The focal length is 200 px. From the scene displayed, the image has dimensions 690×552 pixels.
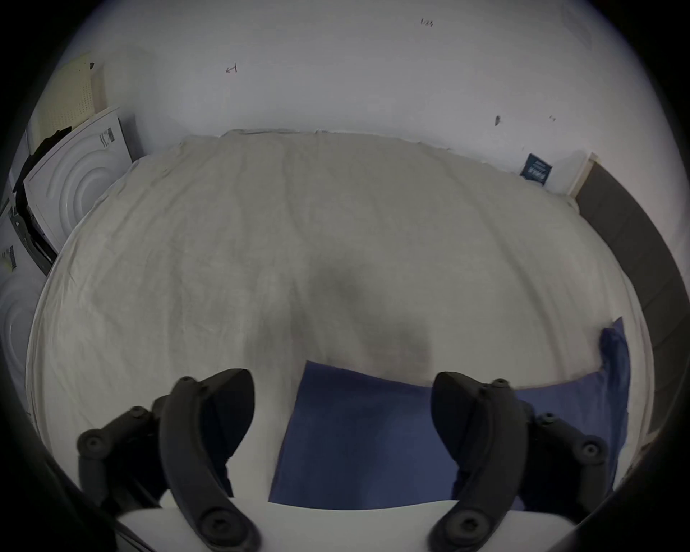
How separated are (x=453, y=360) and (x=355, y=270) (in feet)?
0.402

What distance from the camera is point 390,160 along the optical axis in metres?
0.392

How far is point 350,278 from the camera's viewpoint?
0.627ft

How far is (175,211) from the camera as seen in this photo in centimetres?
24.2

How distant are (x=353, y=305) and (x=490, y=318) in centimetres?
14.3

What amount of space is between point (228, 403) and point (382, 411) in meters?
0.103

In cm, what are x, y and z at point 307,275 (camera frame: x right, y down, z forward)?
(-3.6, -0.1, 18.9)

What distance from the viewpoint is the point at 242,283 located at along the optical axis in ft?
0.586

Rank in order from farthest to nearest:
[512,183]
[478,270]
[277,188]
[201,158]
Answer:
[512,183] > [201,158] > [277,188] > [478,270]

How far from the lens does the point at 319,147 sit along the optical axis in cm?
41.3

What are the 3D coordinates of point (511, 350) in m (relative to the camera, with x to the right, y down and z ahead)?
(0.168, 0.074, 0.154)

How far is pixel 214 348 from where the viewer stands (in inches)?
5.51

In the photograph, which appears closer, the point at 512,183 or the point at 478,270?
the point at 478,270

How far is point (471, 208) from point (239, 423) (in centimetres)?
40.0

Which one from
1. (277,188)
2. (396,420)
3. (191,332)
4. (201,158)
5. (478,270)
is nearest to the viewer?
(396,420)

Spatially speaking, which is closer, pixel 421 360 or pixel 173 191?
pixel 421 360

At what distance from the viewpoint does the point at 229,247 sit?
204mm

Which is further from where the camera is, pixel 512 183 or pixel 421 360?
pixel 512 183

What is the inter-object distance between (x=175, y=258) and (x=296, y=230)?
15.3 cm

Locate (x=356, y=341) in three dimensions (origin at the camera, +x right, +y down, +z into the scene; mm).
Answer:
(9, 50, 156)

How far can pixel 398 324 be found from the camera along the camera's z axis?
167 millimetres

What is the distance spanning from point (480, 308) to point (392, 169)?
0.997ft

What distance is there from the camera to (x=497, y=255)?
0.767 feet
